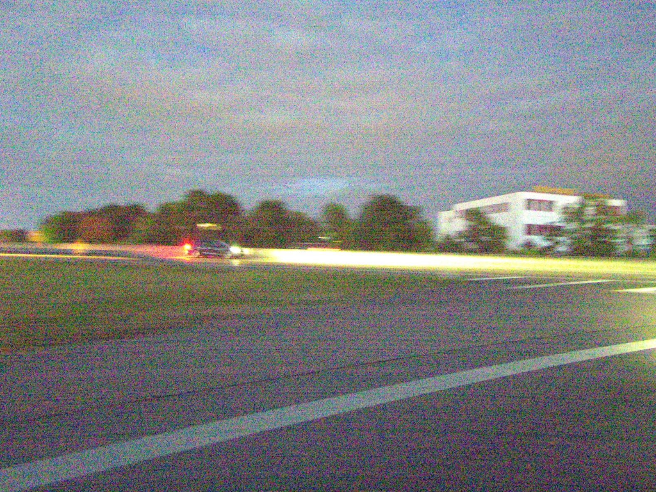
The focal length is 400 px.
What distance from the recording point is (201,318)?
655 centimetres

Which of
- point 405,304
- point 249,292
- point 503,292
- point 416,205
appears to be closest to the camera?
point 405,304

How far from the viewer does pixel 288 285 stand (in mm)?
11813

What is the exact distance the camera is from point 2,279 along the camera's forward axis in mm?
11561

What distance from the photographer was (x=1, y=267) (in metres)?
16.5

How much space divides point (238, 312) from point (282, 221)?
56.3 metres

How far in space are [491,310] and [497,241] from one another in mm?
50401

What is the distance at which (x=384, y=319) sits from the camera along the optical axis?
7199 mm

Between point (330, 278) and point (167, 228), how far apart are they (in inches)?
2636

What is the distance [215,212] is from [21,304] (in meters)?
63.9

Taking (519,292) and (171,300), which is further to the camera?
(519,292)

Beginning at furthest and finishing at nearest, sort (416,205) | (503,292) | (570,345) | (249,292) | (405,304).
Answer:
(416,205) → (503,292) → (249,292) → (405,304) → (570,345)

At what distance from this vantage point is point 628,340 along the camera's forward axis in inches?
242

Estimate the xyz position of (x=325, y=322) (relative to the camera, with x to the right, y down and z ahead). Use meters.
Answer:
(-0.04, 1.22, 6.75)

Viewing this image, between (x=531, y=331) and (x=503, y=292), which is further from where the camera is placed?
(x=503, y=292)

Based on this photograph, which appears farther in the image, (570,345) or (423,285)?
(423,285)

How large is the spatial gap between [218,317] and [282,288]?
3781 mm

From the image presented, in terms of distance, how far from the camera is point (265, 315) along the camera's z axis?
7.17 metres

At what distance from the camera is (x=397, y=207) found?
5734cm

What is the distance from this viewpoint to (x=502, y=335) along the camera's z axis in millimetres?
6180

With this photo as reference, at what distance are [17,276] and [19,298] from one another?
5.18 metres

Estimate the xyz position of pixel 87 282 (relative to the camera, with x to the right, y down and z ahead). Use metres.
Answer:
(-6.52, 0.95, 10.96)

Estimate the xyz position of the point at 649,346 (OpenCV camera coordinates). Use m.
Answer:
(4.69, 1.41, 5.86)
